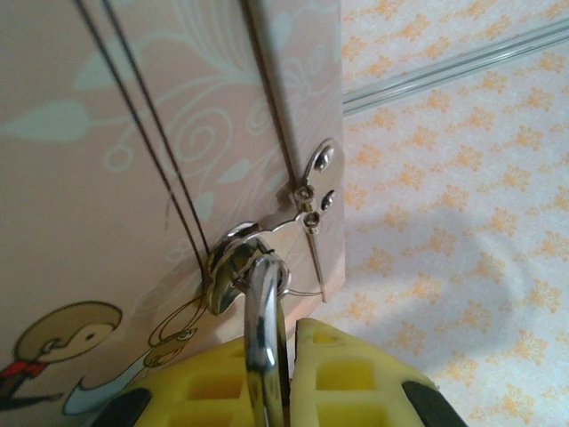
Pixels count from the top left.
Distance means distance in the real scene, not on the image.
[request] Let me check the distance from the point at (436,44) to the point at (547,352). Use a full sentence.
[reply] The 3D distance between the point at (436,44) and the point at (547,352) comes to 59.0cm.
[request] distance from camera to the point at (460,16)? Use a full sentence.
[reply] The image puts the point at (460,16) at a depth of 62.9cm.
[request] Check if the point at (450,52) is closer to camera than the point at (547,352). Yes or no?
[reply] no
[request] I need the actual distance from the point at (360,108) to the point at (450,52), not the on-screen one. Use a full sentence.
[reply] From the point at (360,108) to the point at (450,52) it is 20.9cm.
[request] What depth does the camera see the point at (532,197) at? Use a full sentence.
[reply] The point at (532,197) appears at a camera distance of 65.6cm.
